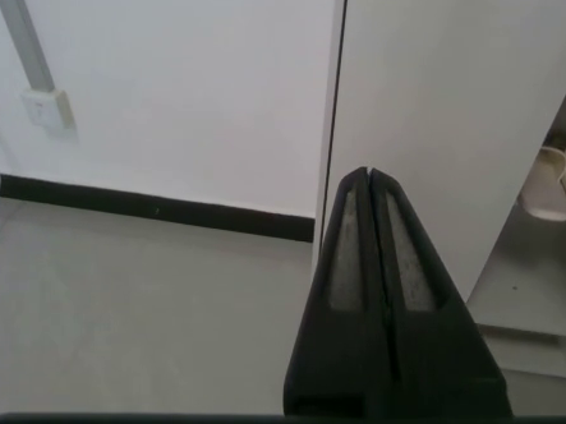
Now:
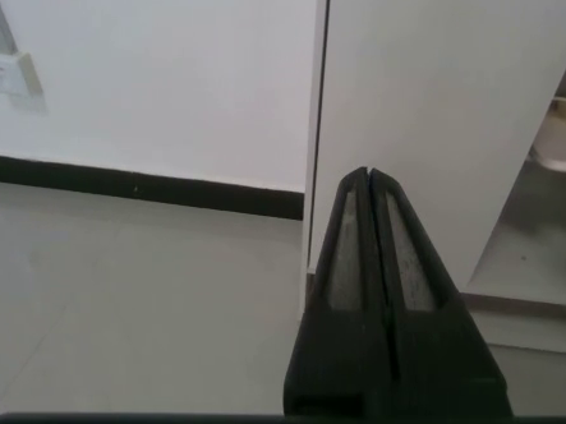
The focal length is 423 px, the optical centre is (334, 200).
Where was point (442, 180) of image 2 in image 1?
[437, 226]
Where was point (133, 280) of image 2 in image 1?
[155, 298]
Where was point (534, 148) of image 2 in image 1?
[522, 196]
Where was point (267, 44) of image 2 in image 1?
[282, 87]
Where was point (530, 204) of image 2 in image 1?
[524, 235]
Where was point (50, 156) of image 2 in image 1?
[80, 180]
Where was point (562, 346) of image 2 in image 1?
[550, 370]
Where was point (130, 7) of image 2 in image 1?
[159, 53]
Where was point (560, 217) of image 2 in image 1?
[551, 248]
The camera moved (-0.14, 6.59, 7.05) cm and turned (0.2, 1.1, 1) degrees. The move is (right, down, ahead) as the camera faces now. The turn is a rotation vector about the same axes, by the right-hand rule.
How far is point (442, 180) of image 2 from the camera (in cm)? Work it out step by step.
In image 1: (437, 226)
Lens distortion: small
Corrected for the turn = (437, 226) rotated by (-0.2, -1.1, -1) degrees = (429, 226)
Disparity in y = 226 − 180 = 46 px
Pixels from centre = 226 − 200 = 26 px
Depth = (focal length × move down − pixels from centre × move ahead) ÷ disparity = (423 × 6.59 − 26 × 7.05) ÷ 46 = (2787.57 − 183.3) ÷ 46 = 2604.27 ÷ 46 = 56.6 cm
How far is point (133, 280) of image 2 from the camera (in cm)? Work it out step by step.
In image 1: (155, 298)
Lens distortion: small
Corrected for the turn = (155, 298) rotated by (-0.2, -1.1, -1) degrees = (147, 304)
Disparity in y = 304 − 280 = 24 px
Pixels from centre = 304 − 200 = 104 px
Depth = (focal length × move down − pixels from centre × move ahead) ÷ disparity = (423 × 6.59 − 104 × 7.05) ÷ 24 = (2787.57 − 733.2) ÷ 24 = 2054.37 ÷ 24 = 85.6 cm
